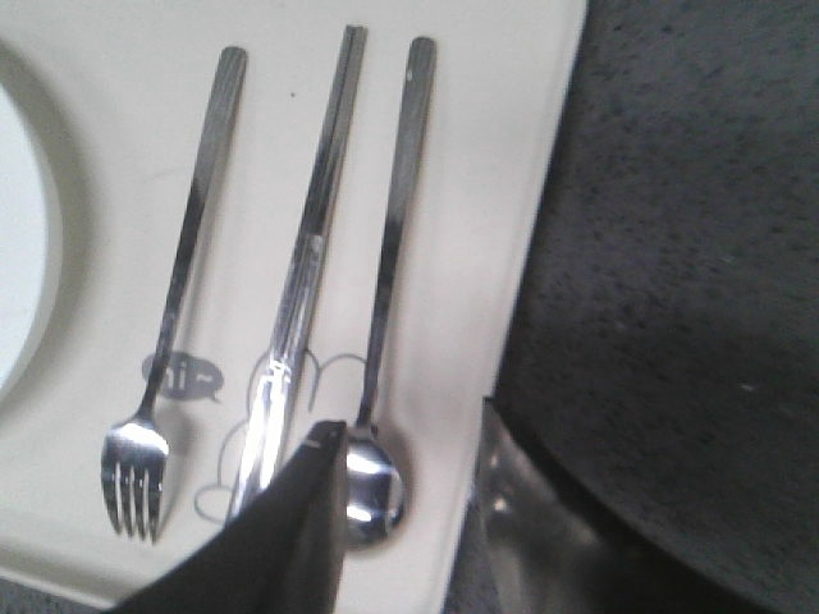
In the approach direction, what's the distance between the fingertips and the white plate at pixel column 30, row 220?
Roughly 0.132 m.
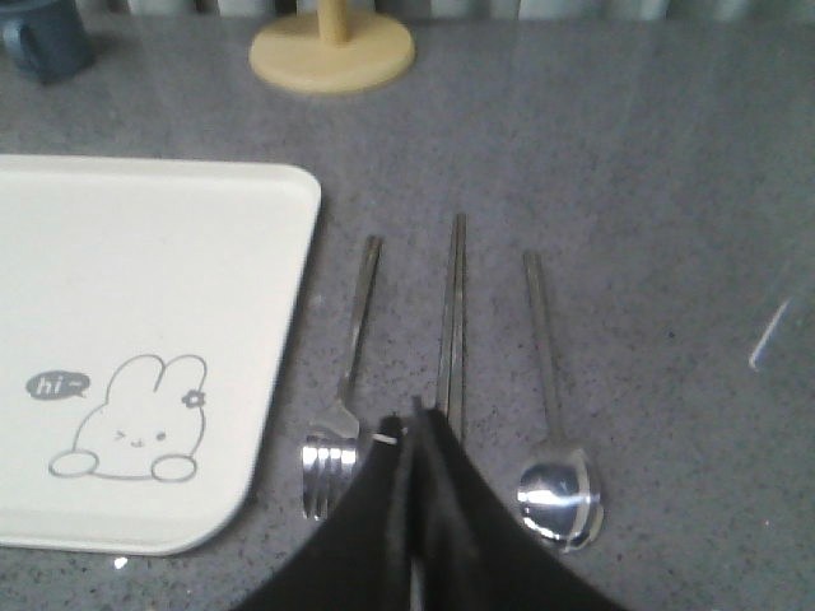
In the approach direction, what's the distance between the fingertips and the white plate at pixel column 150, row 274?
Roughly 0.261 m.
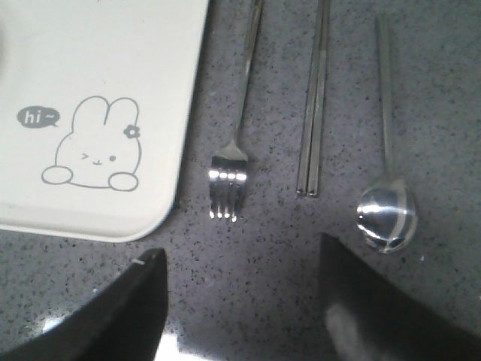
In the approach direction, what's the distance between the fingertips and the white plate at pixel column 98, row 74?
Roughly 0.194 m.
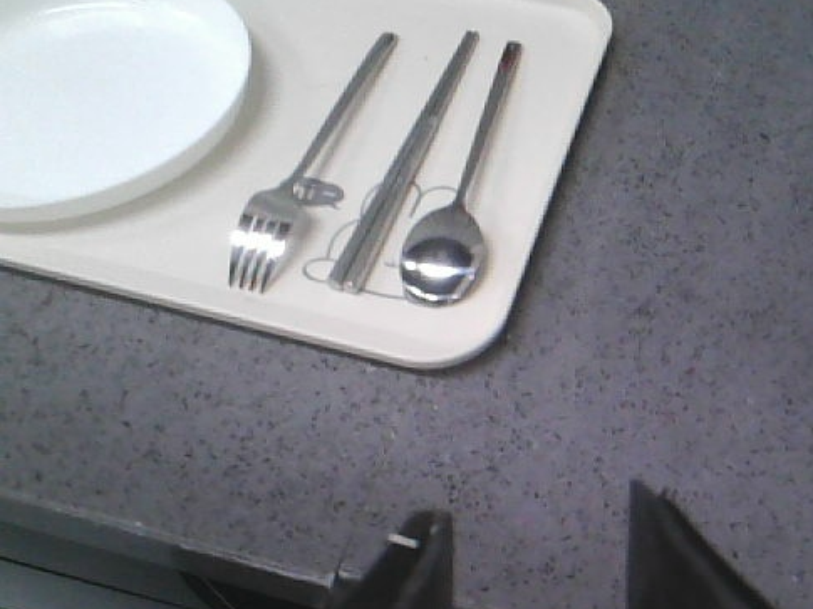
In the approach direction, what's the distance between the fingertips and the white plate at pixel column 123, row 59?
Roughly 0.371 m.
